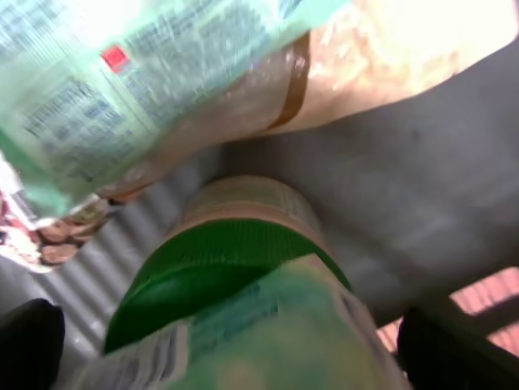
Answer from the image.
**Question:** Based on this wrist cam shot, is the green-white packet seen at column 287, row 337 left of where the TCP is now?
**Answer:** No.

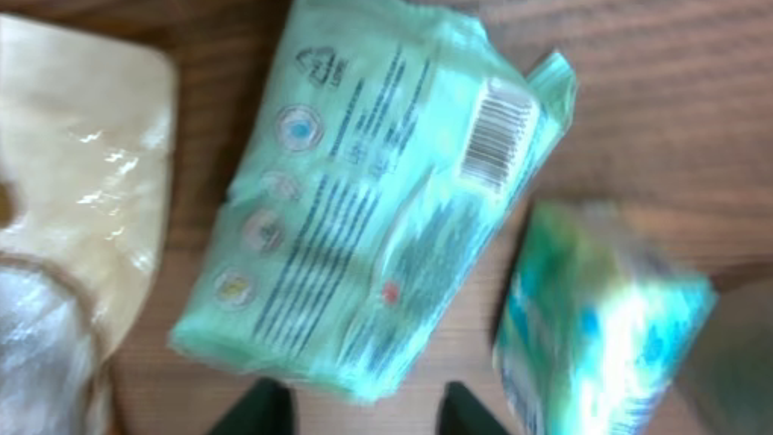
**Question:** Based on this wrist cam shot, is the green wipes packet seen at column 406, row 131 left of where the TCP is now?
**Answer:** No.

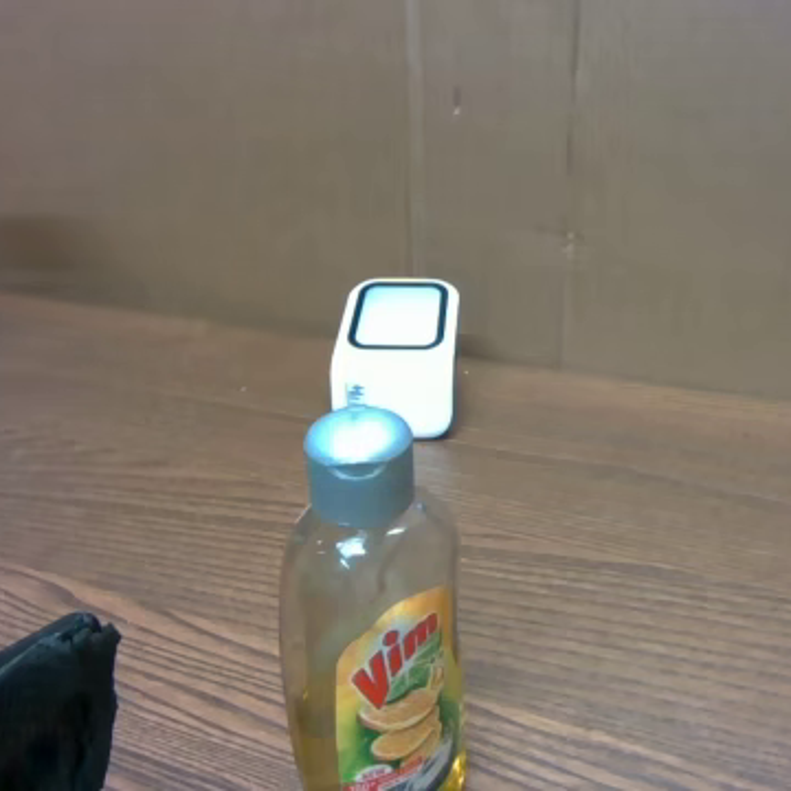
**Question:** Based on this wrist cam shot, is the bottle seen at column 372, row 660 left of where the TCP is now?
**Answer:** Yes.

